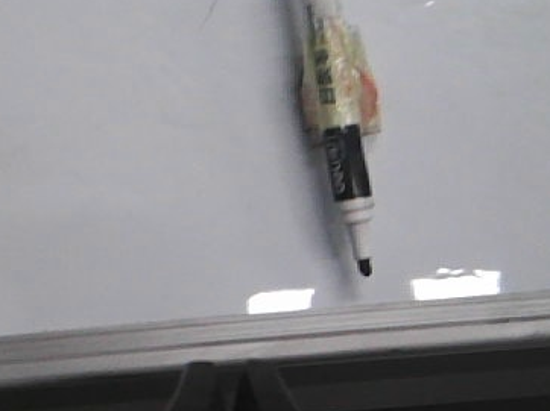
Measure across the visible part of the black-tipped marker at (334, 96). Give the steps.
Physical size ≈ 3.1 cm
Edges: (302, 103), (378, 89)
Apparent size = sqrt((378 - 302)^2 + (103 - 89)^2) = 77 px
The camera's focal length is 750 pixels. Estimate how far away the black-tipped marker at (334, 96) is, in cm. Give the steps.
Depth = focal length * physical size / apparent size = 750 * 3.1 / 77 = 30.2 cm
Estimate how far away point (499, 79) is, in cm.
30.5
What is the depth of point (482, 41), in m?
0.305
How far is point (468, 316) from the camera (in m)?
0.296
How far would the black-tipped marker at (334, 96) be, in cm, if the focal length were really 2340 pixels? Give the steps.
Depth = focal length * physical size / apparent size = 2340 * 3.1 / 77 = 94.2 cm
